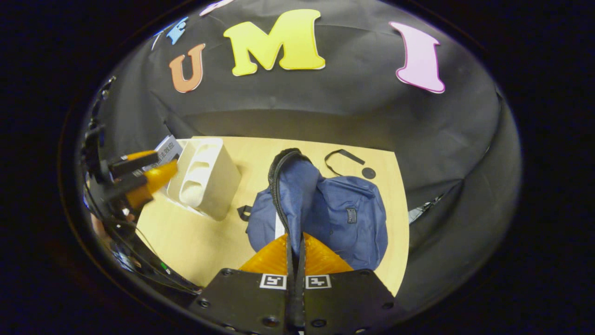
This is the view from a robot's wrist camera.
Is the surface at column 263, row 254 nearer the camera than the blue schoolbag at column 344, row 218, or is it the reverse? the surface at column 263, row 254
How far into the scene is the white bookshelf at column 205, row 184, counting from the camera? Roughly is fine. 34 cm
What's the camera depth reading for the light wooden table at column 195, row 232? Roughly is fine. 39 cm
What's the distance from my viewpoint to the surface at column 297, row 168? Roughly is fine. 18 cm
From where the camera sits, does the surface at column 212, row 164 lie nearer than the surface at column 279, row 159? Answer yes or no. no
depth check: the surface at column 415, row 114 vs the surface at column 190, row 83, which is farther the surface at column 190, row 83
